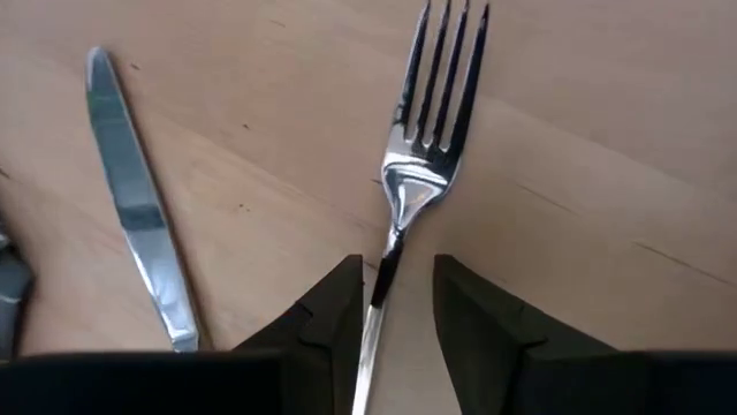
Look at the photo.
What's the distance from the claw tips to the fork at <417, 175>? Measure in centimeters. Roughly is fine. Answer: approx 3 centimeters
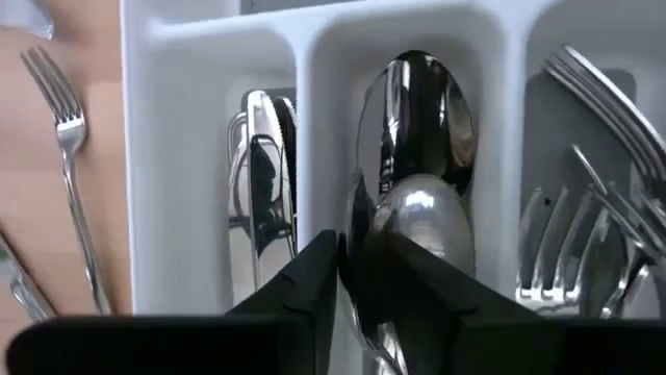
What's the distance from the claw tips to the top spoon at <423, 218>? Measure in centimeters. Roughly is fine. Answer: approx 2 centimeters
